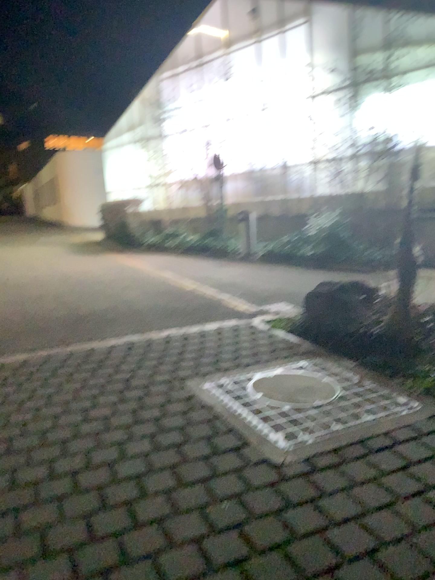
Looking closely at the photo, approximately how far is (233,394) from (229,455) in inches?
32.8

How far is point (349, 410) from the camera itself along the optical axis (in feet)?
10.8

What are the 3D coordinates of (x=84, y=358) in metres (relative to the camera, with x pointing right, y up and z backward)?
(-1.23, -0.69, -4.47)

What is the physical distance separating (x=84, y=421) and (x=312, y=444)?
150 cm

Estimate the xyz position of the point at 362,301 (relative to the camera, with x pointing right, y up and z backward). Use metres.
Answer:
(1.45, -0.18, -4.79)

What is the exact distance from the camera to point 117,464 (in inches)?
106

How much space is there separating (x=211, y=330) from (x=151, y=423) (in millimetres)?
1838

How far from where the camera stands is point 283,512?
225cm

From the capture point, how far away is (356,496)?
7.76 feet

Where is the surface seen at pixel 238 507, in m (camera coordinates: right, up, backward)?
(0.10, -1.06, -2.28)

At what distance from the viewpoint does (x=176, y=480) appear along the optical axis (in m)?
2.51

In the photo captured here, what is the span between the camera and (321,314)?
4.92 m

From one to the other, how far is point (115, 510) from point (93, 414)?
3.65 feet

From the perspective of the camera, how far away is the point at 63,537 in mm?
2148

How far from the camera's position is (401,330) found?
14.5 ft

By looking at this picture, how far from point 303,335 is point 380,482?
7.86 ft

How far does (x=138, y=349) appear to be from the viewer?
4.62 m

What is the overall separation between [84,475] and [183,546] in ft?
2.61
